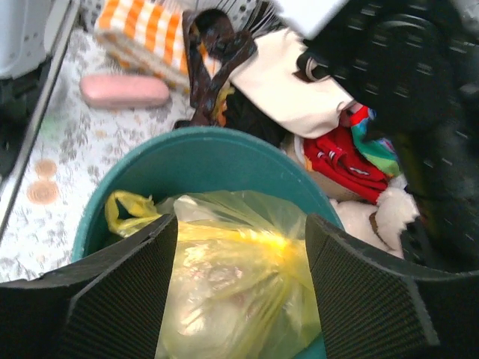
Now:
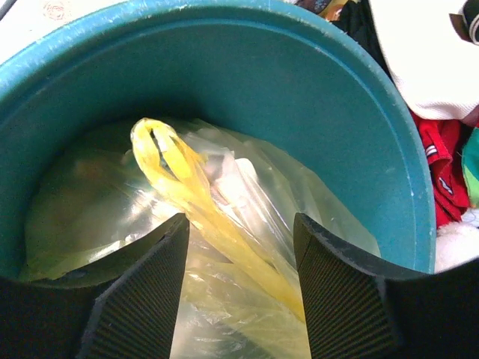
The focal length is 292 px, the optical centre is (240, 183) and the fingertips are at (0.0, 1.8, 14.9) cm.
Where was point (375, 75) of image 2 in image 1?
[238, 136]
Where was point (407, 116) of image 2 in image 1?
[270, 147]
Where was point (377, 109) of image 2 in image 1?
[253, 150]
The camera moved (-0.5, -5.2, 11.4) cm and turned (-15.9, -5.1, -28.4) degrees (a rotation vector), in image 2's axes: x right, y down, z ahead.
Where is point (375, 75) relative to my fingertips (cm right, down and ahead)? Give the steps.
In image 1: (238, 136)
Lens distortion: small
Corrected for the turn = (238, 136) rotated by (15.9, 5.1, 28.4) degrees = (310, 61)
Parallax in x = 310 - 375 = -65 px
Pixels from centre = 310 - 240 = 70 px
Depth = (focal length * move right - pixels from centre * move ahead) / parallax = (292 * (-0.5) - 70 * 11.4) / (-65) = (-146 - 798) / (-65) = -944 / (-65) = 14.5 cm
Right of the camera: about 6.8 cm
Down from the camera: about -5.5 cm
From the fingertips = (right, down, depth) - fingertips = (6.8, -5.5, 14.5) - (0.0, 1.8, 14.9) = (6.8, -7.3, -0.4) cm
Is that point where the fingertips would close? no
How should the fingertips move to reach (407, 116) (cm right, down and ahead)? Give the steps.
In image 1: (270, 147)
Lens distortion: small
Corrected for the turn = (270, 147) rotated by (15.9, 5.1, 28.4) degrees = (334, 89)
Parallax in x = 334 - 407 = -73 px
Pixels from centre = 334 - 240 = 94 px
Depth = (focal length * move right - pixels from centre * move ahead) / parallax = (292 * (-0.5) - 94 * 11.4) / (-73) = (-146 - 1071.6) / (-73) = -1217.6 / (-73) = 16.7 cm
Right of the camera: about 9.7 cm
Down from the camera: about -3.9 cm
From the fingertips = (right, down, depth) - fingertips = (9.7, -3.9, 16.7) - (0.0, 1.8, 14.9) = (9.7, -5.7, 1.8) cm
Is that point where the fingertips would close? no
